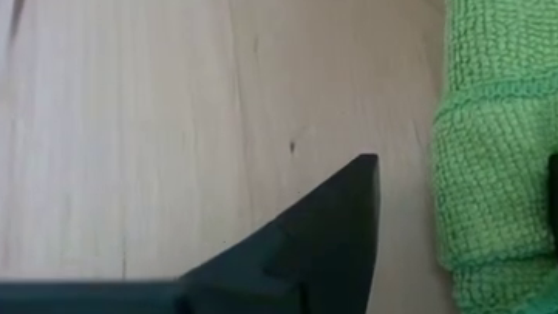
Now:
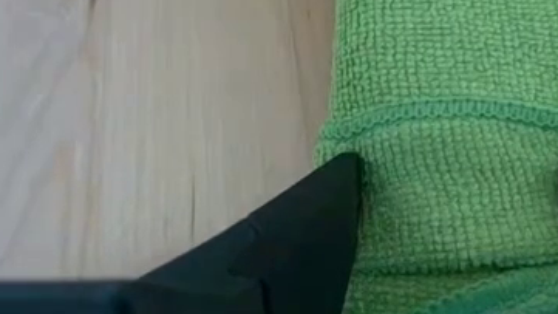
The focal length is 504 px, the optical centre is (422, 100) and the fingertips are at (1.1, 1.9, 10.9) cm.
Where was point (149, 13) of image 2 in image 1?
[78, 44]
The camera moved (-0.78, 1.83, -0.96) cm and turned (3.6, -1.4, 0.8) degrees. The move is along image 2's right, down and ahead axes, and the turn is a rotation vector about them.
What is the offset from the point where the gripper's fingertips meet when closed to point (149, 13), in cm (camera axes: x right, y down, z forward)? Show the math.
Match in image 1: (78, 44)
Lens distortion: small
With the camera's turn undone = (78, 44) rotated by (-3.6, 1.4, -0.8) degrees = (97, 81)
Shift in y = 81 − 13 = 68 px
Pixels from centre = 81 − 100 = -19 px
Depth = (focal length × move down − pixels from centre × move ahead) ÷ shift = (504 × 1.83 − (-19) × (-0.96)) ÷ 68 = (922.32 − 18.24) ÷ 68 = 904.08 ÷ 68 = 13.3 cm
Right of the camera = (x − centre x) × depth ÷ focal length = (149 − 422) × 13.3 ÷ 504 = -7.2 cm
Down from the camera = (y − centre y) × depth ÷ focal length = (13 − 100) × 13.3 ÷ 504 = -2.3 cm
From the fingertips = (right, down, depth) − fingertips = (-7.2, -2.3, 13.3) − (1.1, 1.9, 10.9) = (-8.3, -4.2, 2.4) cm
If I closed now, would that point be between the fingertips? no
